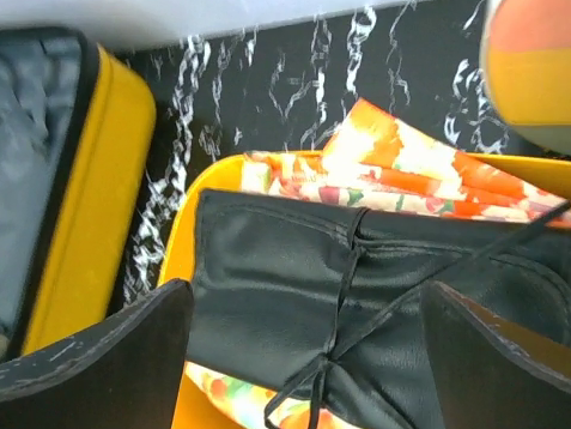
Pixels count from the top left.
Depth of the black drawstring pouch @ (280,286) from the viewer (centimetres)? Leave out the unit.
28.0
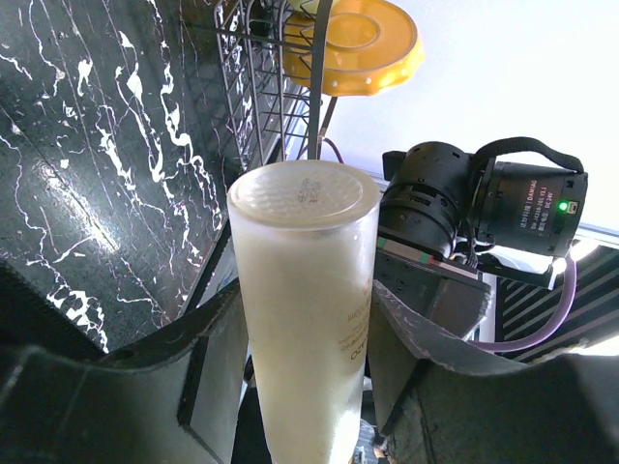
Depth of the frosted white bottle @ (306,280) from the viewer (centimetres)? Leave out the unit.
9.9
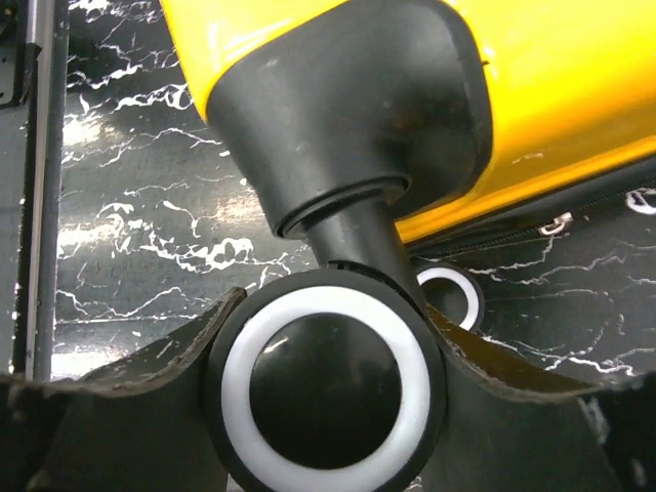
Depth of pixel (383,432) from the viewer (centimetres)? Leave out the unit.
8.4
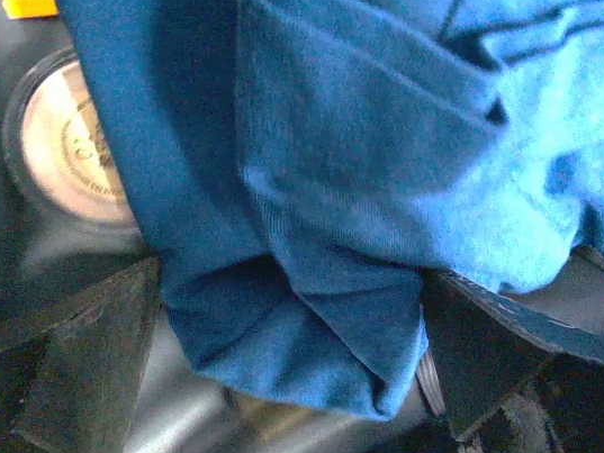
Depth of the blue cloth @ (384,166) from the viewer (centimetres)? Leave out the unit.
8.9
